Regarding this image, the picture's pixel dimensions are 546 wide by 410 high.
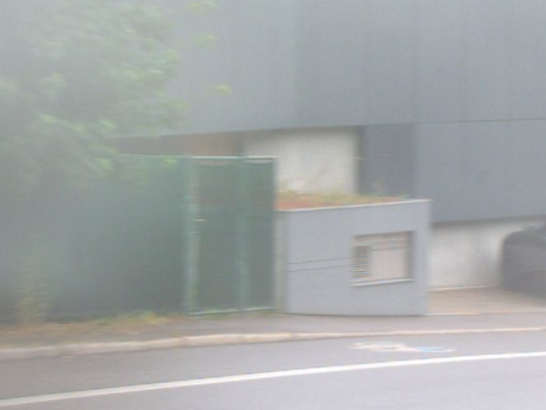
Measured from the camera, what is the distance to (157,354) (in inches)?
1061

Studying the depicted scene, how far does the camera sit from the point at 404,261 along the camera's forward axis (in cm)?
3450

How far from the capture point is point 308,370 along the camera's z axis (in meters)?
25.7

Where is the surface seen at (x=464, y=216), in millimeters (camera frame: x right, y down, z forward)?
(2770, 176, 41714)

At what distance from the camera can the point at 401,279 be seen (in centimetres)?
3437

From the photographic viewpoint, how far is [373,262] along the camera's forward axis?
33.9 meters

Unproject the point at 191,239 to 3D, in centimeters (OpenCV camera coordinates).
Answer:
(-88, 37, 3106)

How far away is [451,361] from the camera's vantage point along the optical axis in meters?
28.2

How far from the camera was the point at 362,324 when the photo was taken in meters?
31.9

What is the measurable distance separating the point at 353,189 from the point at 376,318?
7.40 metres

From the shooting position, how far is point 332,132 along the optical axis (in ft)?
131

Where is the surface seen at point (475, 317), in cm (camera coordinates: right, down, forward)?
(245, 135, 3495)

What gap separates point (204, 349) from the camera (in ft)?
91.6

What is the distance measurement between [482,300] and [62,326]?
12176 millimetres
